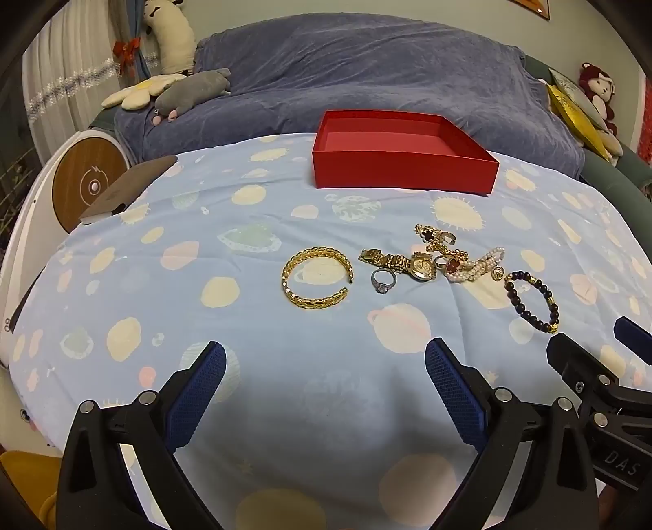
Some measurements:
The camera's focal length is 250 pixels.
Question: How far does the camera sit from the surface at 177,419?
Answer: It's 6.2 cm away.

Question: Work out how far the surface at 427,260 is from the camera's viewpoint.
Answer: Close to 20.3 cm.

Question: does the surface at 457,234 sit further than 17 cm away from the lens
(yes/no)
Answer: Yes

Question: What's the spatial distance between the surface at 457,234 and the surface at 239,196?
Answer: I'd say 25.9 cm.

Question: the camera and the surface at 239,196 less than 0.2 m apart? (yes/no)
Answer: No

